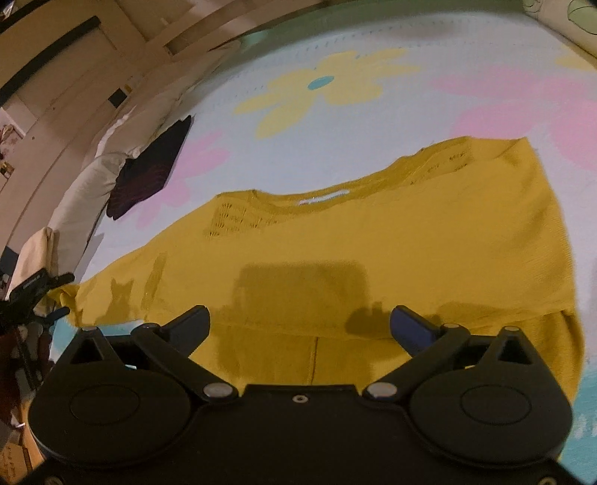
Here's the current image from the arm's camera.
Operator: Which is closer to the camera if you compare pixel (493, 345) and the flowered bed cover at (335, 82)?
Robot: It looks like pixel (493, 345) is nearer.
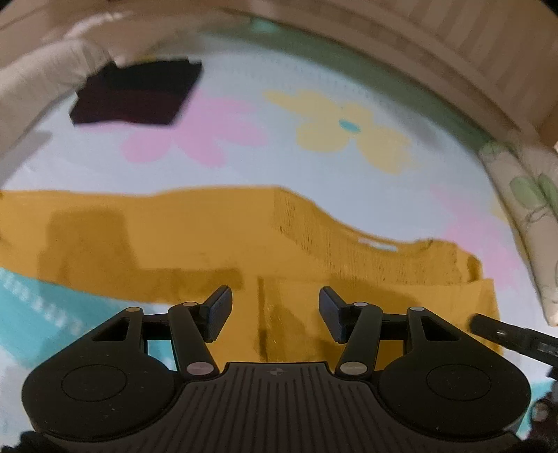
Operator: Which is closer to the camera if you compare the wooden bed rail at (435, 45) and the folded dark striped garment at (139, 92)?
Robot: It looks like the folded dark striped garment is nearer.
